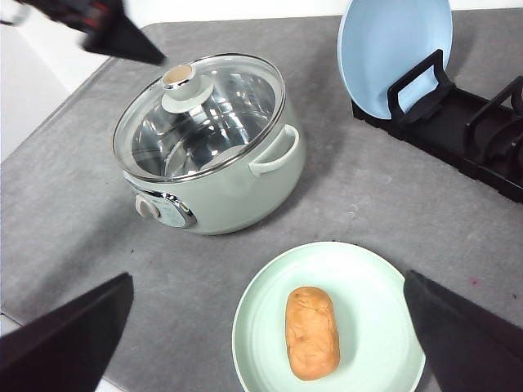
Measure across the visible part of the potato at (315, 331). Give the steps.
Actual size: about 5.1 cm
Edges: (285, 336), (336, 328)
Apparent size = sqrt((336 - 285)^2 + (336 - 328)^2) = 52 px
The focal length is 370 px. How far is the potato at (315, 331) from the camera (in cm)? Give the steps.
Distance from the camera = focal length * actual size / apparent size = 370 * 5.1 / 52 = 36.3 cm
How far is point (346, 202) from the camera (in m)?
0.499
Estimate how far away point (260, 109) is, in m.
0.552
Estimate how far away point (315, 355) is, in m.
0.348
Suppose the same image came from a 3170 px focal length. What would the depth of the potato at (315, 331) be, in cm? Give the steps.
Distance from the camera = focal length * actual size / apparent size = 3170 * 5.1 / 52 = 310.9 cm
